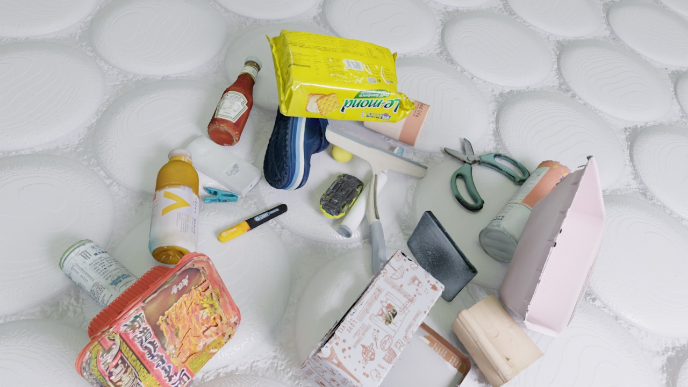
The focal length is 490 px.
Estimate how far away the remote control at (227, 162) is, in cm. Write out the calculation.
Opposite edges: (188, 144), (255, 185)
Real size across the view ≈ 13.4 cm
Size in pixels = √((255 − 188)² + (185 − 144)²) = 79 px
Depth = focal length × real size ÷ size in pixels = 490 × 13.4 ÷ 79 = 83.1 cm
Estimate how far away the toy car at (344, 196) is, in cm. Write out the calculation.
Opposite edges: (354, 176), (326, 216)
Real size across the view ≈ 8.3 cm
Size in pixels = √((354 − 326)² + (216 − 176)²) = 49 px
Depth = focal length × real size ÷ size in pixels = 490 × 8.3 ÷ 49 = 83.0 cm
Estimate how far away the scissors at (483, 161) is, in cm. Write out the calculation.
Opposite edges: (457, 201), (520, 162)
Real size across the view ≈ 13.7 cm
Size in pixels = √((520 − 457)² + (201 − 162)²) = 74 px
Depth = focal length × real size ÷ size in pixels = 490 × 13.7 ÷ 74 = 90.7 cm
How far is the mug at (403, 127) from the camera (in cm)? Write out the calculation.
Opposite edges: (363, 122), (415, 142)
Real size across the view ≈ 10.6 cm
Size in pixels = √((415 − 363)² + (142 − 122)²) = 56 px
Depth = focal length × real size ÷ size in pixels = 490 × 10.6 ÷ 56 = 92.8 cm
